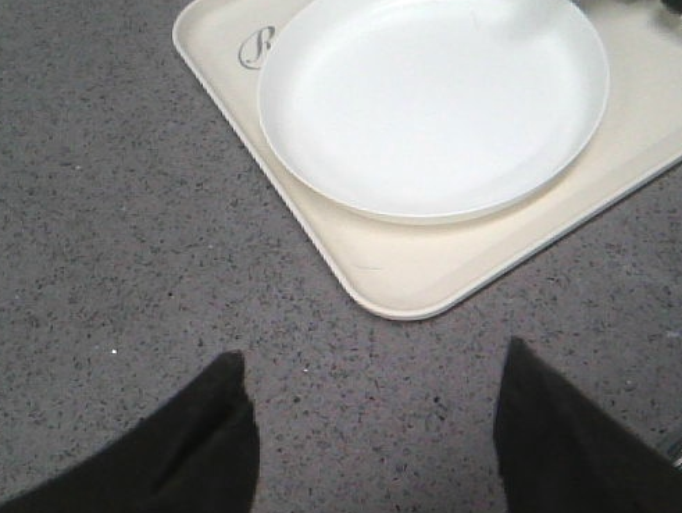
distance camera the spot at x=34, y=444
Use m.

about 0.307 metres

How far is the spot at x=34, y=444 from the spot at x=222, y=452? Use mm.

about 245 millimetres

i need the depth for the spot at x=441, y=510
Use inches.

about 10.3 inches

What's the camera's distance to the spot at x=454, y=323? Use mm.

about 301 millimetres

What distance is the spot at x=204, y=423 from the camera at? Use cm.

about 9.5 centimetres

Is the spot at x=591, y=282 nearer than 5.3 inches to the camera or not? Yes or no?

no

